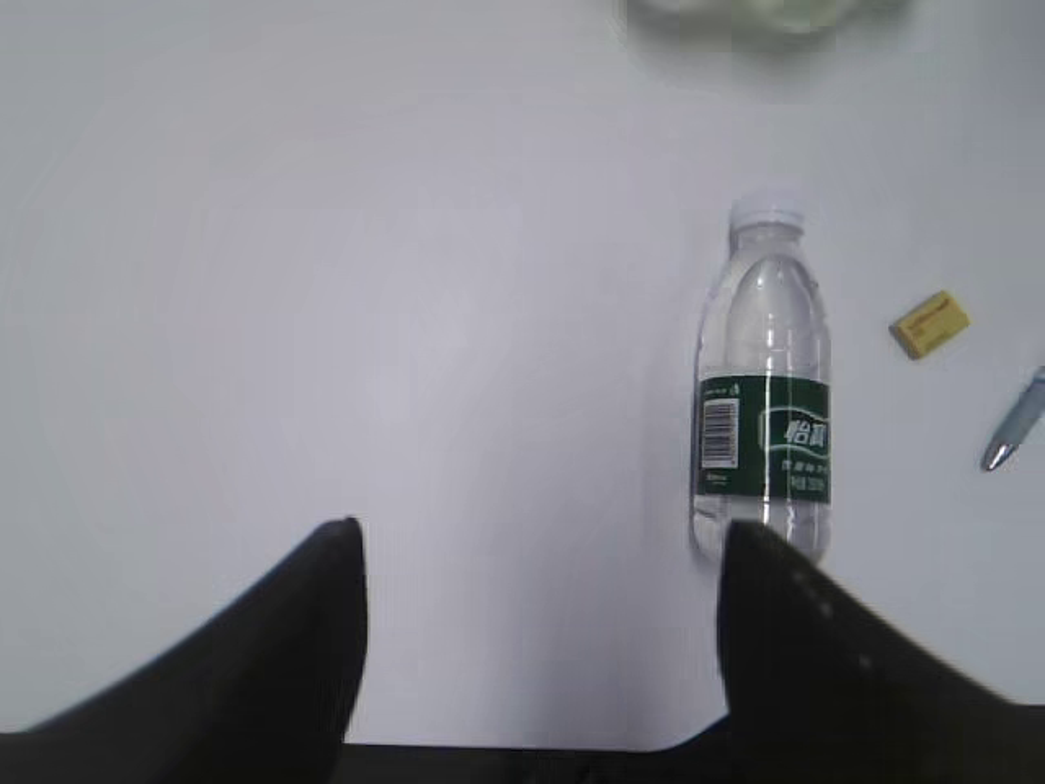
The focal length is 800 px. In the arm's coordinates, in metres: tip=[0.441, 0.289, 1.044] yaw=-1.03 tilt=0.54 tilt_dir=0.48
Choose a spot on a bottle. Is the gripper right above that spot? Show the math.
Bottle: at (764, 394)
Spot straight below the gripper: (506, 533)
Gap right in the picture: about 0.113 m
Gap up in the picture: about 0.064 m
Picture right, in the arm's axes = (cos(yaw), sin(yaw)) = (cos(-1.03), sin(-1.03)) = (0.515, -0.857)
Picture up, in the arm's axes = (-sin(yaw), cos(yaw)) = (0.857, 0.515)
Move = gap right * picture right + gap up * picture up = 0.113 * (0.515, -0.857) + 0.064 * (0.857, 0.515) = (0.113, -0.064) m
Goal = tip + move = (0.441, 0.289) + (0.113, -0.064) = (0.554, 0.225) m
Distance to move = sqrt(0.113^2 + (-0.064)^2) = 0.130 m
Lined up (within 0.02 m)? 0.130 >= 0.02, so no
